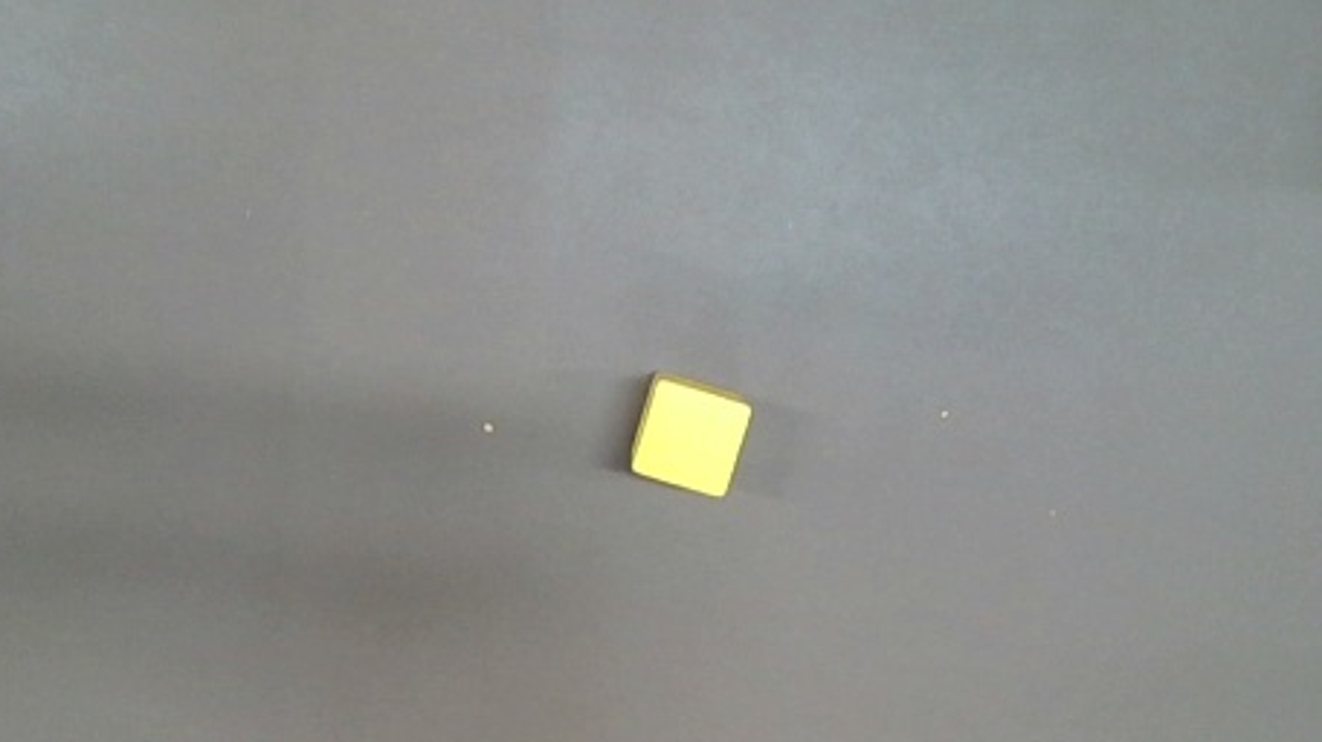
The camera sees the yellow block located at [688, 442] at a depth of 571 millimeters.
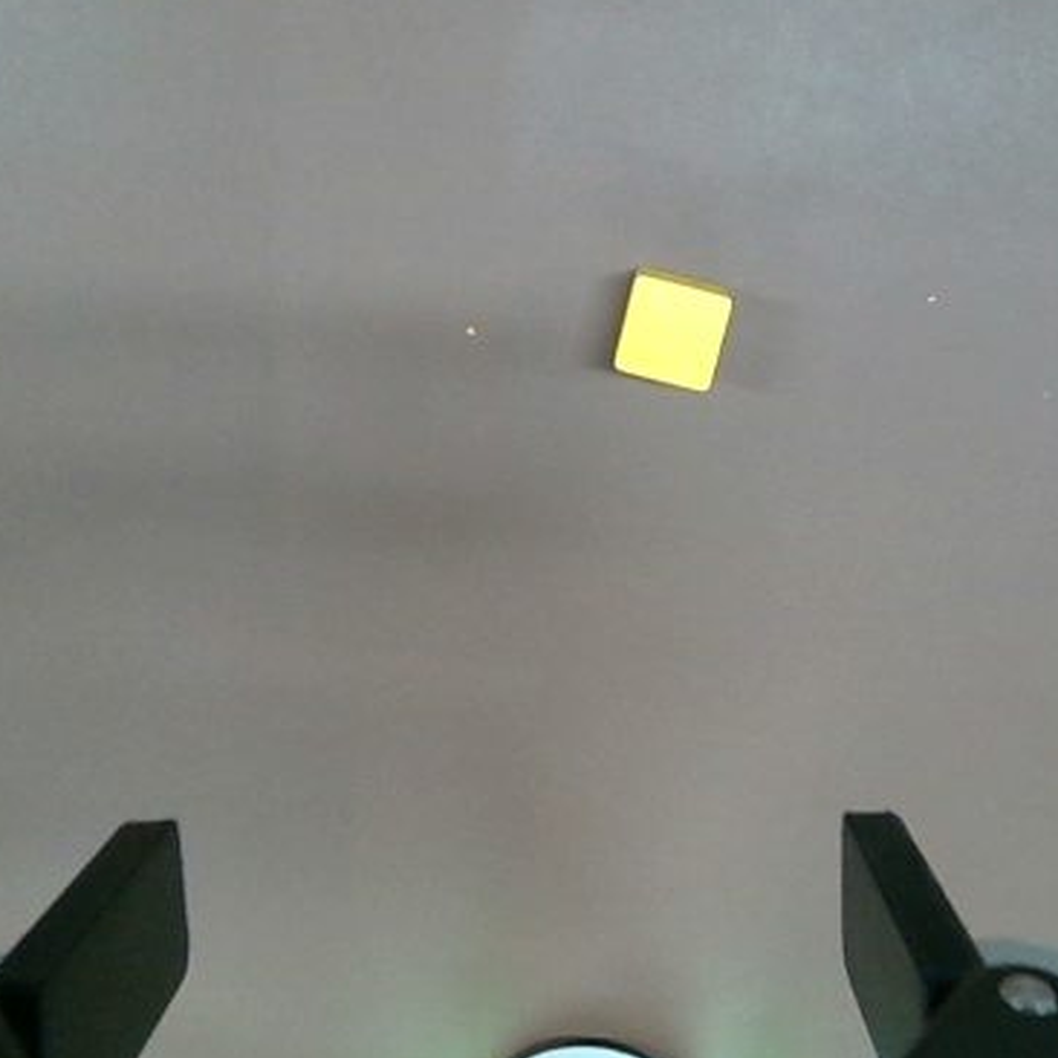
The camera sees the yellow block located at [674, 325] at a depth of 561 millimeters.
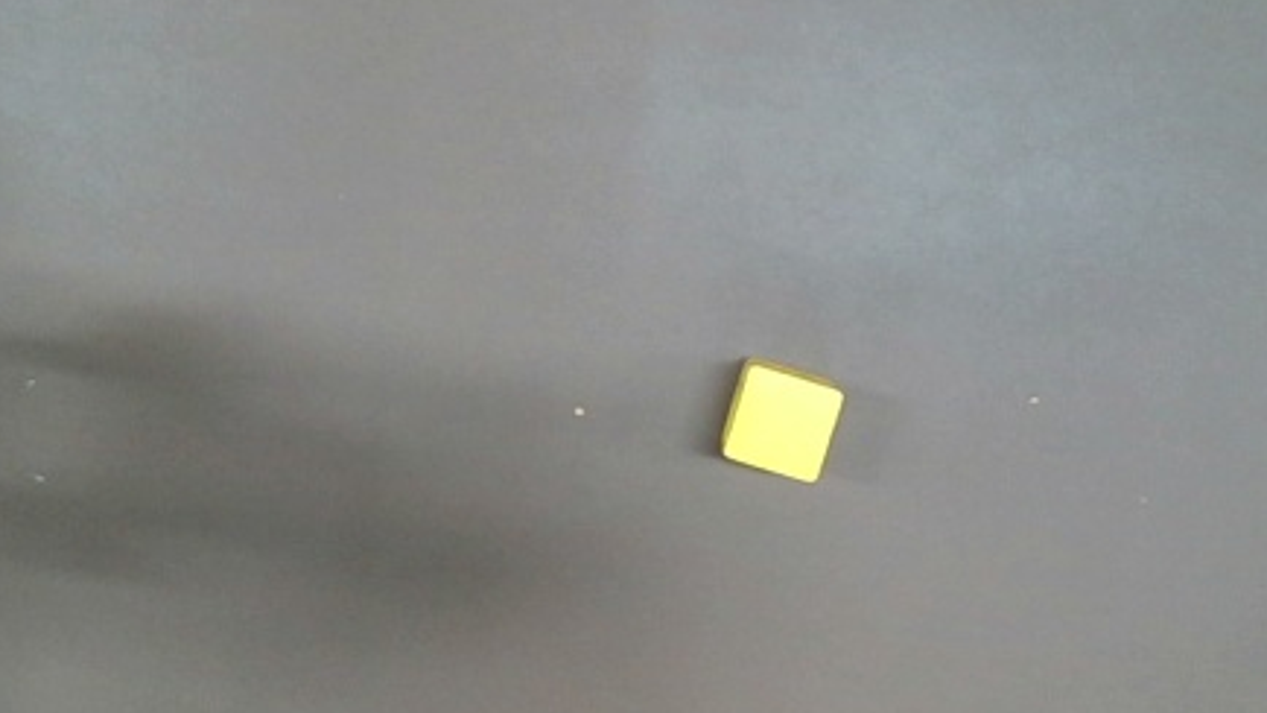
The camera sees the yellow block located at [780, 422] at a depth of 576 millimeters.
